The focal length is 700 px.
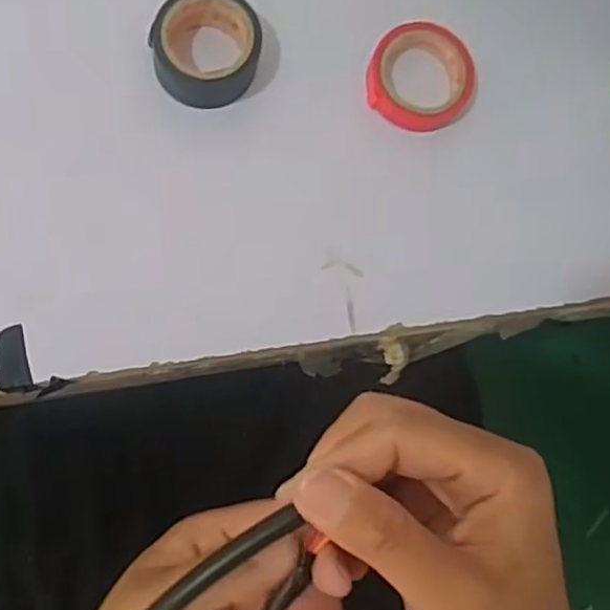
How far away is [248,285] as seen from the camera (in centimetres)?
46.3

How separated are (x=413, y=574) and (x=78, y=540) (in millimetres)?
315

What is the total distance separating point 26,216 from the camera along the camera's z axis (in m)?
0.41

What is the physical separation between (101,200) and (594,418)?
97.2 cm

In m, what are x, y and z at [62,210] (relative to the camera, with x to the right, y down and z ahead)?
(-0.150, -0.058, 0.423)

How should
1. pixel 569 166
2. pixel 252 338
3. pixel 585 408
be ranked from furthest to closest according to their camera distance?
pixel 585 408 > pixel 252 338 > pixel 569 166

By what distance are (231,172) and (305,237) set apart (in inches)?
2.44

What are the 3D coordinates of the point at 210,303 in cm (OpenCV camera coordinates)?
(-6.4, 0.0, 46.2)

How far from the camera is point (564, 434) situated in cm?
117.0

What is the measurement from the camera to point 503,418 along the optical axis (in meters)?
1.16

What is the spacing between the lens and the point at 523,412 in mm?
1164

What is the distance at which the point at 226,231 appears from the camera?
1.503 feet

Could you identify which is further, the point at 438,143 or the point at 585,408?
the point at 585,408

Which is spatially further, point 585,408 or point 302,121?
point 585,408

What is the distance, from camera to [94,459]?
1.546 feet

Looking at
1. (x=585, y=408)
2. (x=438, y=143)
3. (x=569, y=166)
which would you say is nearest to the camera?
(x=569, y=166)

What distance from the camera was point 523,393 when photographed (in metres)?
1.17

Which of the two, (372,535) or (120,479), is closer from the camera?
(372,535)

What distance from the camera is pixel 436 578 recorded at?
212 mm

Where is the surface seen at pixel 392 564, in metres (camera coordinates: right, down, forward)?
(0.026, 0.079, 0.212)

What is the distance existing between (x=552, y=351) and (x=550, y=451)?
16.1 centimetres

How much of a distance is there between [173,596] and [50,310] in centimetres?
25.1
